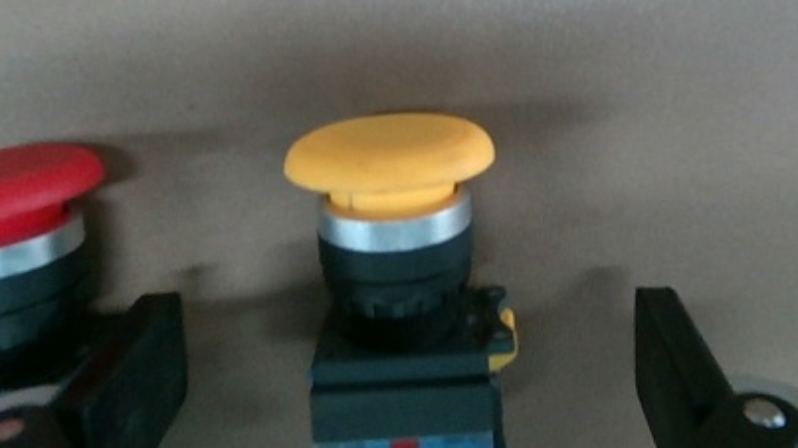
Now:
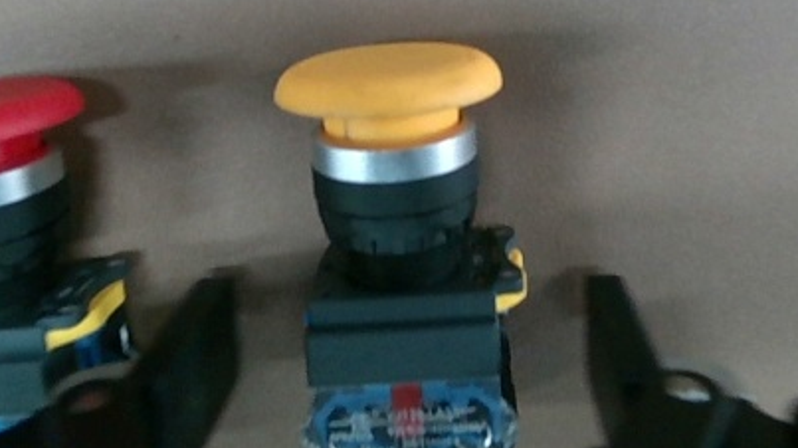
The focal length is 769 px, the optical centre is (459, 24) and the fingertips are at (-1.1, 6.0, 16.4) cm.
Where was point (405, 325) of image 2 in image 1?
[404, 384]
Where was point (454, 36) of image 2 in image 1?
[450, 99]
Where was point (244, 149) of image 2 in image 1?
[254, 211]
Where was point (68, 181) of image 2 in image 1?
[88, 244]
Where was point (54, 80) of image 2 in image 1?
[75, 148]
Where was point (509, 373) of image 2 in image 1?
[501, 427]
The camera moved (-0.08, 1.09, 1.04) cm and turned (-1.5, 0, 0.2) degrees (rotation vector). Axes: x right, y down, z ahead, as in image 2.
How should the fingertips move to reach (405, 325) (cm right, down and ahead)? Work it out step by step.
In image 1: (404, 384)
Lens distortion: small
With the camera's turn undone = (404, 384) rotated by (1.5, 0, -0.2) degrees = (406, 360)
Parallax in y = 360 - 325 = 35 px
Pixels from centre = 360 - 24 = 336 px
Depth = (focal length * move down - pixels from centre * move ahead) / parallax = (769 * 1.09 - 336 * 1.04) / 35 = (838.21 - 349.44) / 35 = 488.77 / 35 = 14.0 cm
Right of the camera = (x - centre x) * depth / focal length = (405 - 459) * 14.0 / 769 = -1.0 cm
Down from the camera = (y - centre y) * depth / focal length = (325 - 24) * 14.0 / 769 = 5.5 cm
From the fingertips = (right, down, depth) - fingertips = (-1.0, 5.5, 14.0) - (-1.1, 6.0, 16.4) = (0.1, -0.5, -2.4) cm
Between the fingers? yes
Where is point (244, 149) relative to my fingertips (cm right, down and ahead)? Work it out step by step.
In image 1: (254, 211)
Lens distortion: small
With the camera's turn undone = (254, 211) rotated by (1.5, 0, -0.2) degrees = (256, 191)
Parallax in y = 191 - 149 = 42 px
Pixels from centre = 191 - 24 = 167 px
Depth = (focal length * move down - pixels from centre * move ahead) / parallax = (769 * 1.09 - 167 * 1.04) / 42 = (838.21 - 173.68) / 42 = 664.53 / 42 = 15.8 cm
Right of the camera = (x - centre x) * depth / focal length = (244 - 459) * 15.8 / 769 = -4.4 cm
Down from the camera = (y - centre y) * depth / focal length = (149 - 24) * 15.8 / 769 = 2.6 cm
From the fingertips = (right, down, depth) - fingertips = (-4.4, 2.6, 15.8) - (-1.1, 6.0, 16.4) = (-3.3, -3.4, -0.6) cm
Between the fingers? no
